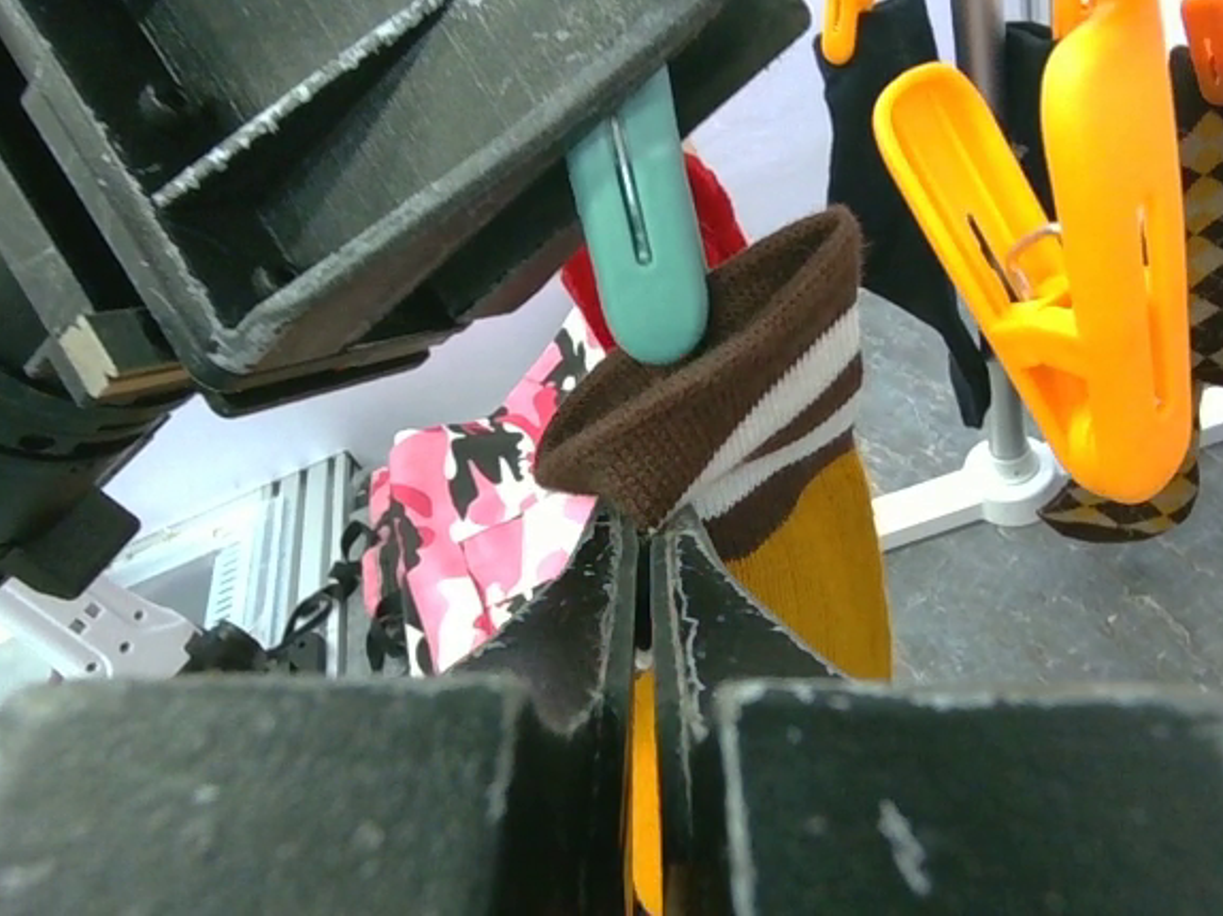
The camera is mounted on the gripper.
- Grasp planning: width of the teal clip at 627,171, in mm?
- Just about 14 millimeters.
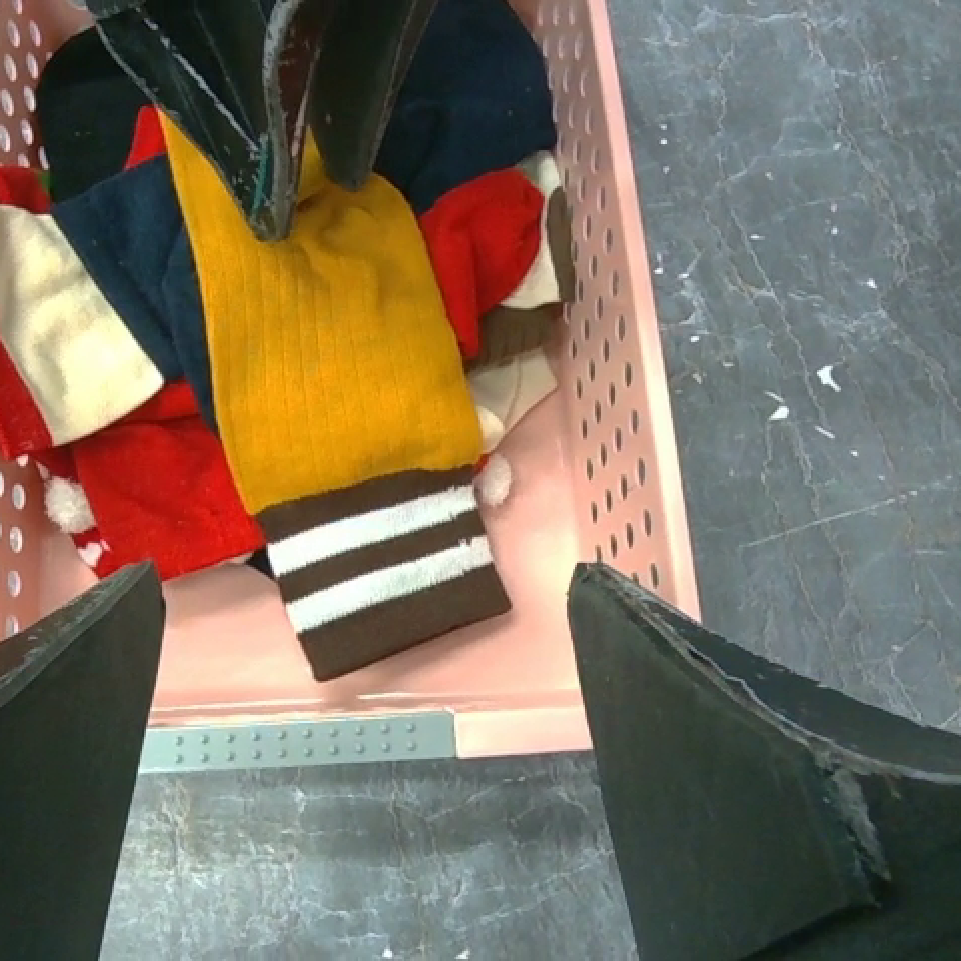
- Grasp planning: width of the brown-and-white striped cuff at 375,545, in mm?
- Just about 72 millimeters.
